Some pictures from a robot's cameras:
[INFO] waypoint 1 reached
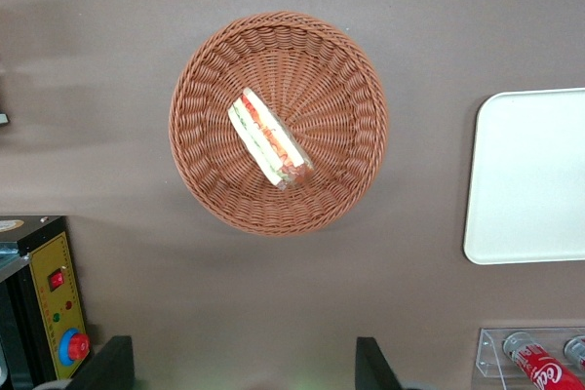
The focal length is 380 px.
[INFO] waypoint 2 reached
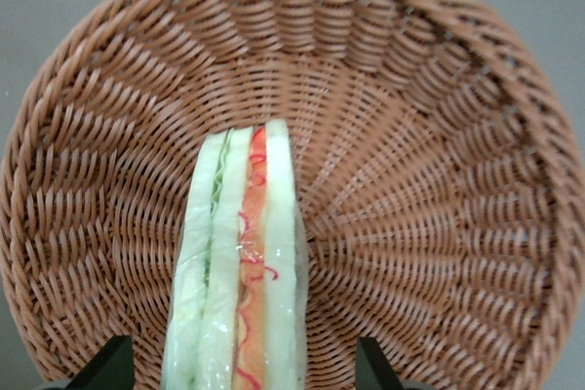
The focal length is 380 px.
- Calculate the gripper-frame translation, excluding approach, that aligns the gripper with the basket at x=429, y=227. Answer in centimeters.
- That's 10.1 centimeters to the right and 3.9 centimeters up.
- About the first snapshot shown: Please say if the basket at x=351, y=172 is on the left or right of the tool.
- Should be right.
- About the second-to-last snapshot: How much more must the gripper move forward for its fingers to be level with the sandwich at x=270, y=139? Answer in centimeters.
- 32.4 centimeters ahead.
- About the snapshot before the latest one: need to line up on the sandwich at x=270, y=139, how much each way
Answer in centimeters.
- Move 0.8 centimeters to the right and 10.1 centimeters up.
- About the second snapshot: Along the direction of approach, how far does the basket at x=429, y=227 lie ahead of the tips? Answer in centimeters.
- The basket at x=429, y=227 is 6.0 centimeters ahead.
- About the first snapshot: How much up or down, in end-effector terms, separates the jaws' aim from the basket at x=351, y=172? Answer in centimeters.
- I'd say 5.8 centimeters up.
